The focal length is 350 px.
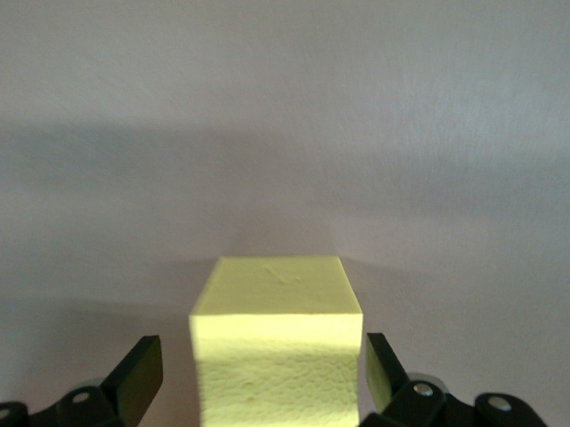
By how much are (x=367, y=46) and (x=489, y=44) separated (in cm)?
5.7

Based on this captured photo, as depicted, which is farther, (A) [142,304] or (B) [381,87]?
(A) [142,304]

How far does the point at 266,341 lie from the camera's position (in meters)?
0.121

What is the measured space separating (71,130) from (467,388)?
0.259 meters

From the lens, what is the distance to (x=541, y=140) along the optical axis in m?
0.169

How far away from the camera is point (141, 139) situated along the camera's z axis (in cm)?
17.2

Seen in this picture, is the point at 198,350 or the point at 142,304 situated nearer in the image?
the point at 198,350

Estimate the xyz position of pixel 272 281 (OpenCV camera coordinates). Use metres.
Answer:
(-0.006, 0.030, 0.151)

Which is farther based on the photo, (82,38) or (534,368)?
(534,368)

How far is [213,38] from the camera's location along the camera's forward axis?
0.530 ft

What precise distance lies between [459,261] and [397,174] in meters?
0.059

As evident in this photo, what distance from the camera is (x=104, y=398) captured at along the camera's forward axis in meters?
0.102

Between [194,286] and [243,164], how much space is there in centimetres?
7.1

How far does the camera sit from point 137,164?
0.573ft

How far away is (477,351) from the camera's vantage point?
0.638 ft

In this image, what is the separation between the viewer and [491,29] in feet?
0.520

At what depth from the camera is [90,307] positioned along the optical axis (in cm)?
19.1

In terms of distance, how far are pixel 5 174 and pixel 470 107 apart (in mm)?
235

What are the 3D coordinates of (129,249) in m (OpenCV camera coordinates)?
(-0.083, 0.019, 0.184)

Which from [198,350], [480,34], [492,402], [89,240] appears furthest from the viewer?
[89,240]

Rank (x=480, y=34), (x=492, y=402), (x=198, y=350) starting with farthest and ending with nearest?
(x=480, y=34) > (x=198, y=350) > (x=492, y=402)

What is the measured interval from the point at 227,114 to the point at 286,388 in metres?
0.124

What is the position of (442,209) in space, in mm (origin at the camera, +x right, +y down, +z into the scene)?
(81, -2, 177)
